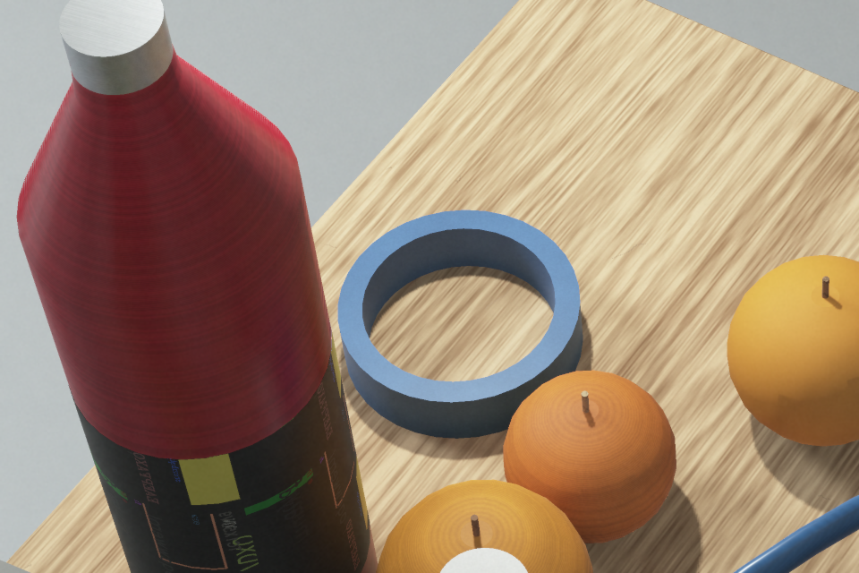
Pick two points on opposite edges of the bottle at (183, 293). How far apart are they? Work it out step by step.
Actual span ≈ 8.6 cm
Edges: (47, 321), (318, 267)
Apparent span = √((318 - 47)² + (321 - 267)²) = 276 px
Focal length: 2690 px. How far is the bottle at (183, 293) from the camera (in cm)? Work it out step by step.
Depth = focal length × actual span / apparent span = 2690 × 8.6 / 276 = 83.8 cm
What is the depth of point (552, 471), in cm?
96.9
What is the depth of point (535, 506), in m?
0.942
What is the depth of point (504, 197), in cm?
111.7
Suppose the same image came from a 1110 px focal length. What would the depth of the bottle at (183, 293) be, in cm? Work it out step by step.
Depth = focal length × actual span / apparent span = 1110 × 8.6 / 276 = 34.6 cm
